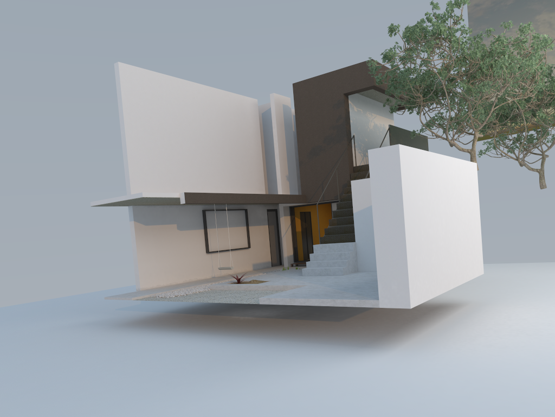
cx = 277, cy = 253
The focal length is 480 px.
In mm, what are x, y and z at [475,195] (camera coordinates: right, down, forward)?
(4106, -1205, 9946)

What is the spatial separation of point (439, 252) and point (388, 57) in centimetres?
460

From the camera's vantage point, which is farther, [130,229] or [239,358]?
[130,229]

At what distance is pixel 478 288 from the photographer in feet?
41.1

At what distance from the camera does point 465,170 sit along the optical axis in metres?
9.47

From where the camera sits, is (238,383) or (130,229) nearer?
(238,383)

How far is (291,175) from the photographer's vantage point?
16506mm

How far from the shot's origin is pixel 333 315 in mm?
10416

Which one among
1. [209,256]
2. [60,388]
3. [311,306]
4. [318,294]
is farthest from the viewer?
[209,256]

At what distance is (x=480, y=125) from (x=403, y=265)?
6.90 meters

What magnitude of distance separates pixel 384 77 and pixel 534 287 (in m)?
7.12

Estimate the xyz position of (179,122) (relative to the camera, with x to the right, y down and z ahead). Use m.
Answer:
(-2.78, -3.71, 13.61)

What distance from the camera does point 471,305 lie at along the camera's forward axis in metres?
10.2

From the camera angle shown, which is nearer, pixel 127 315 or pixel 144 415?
pixel 144 415

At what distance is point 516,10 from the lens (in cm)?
2173

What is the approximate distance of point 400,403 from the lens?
503 centimetres

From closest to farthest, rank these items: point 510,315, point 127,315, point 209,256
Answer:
point 510,315 < point 127,315 < point 209,256

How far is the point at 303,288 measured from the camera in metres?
9.49

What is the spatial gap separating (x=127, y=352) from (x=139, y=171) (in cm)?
557

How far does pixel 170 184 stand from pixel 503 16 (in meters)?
18.5

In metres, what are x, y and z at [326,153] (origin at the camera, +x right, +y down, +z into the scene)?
(1.49, -3.03, 14.54)

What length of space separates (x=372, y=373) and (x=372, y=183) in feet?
9.03

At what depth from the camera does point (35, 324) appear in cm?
1270
